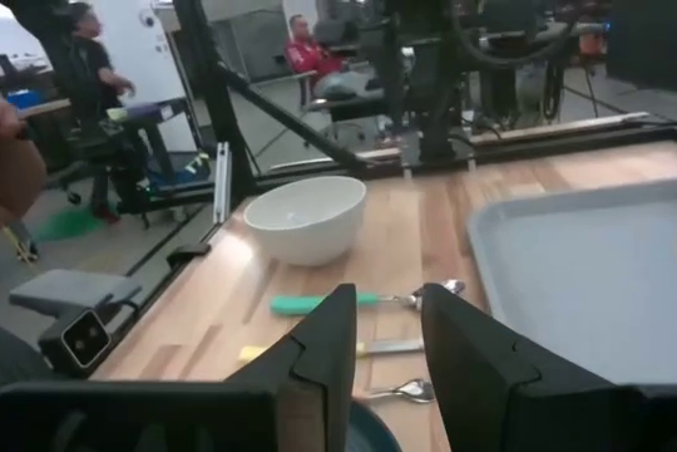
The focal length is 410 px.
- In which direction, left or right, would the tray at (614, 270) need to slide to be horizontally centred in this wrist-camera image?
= left
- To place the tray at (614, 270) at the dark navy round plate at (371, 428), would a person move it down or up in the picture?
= down
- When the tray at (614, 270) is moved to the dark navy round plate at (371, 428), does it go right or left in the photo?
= left
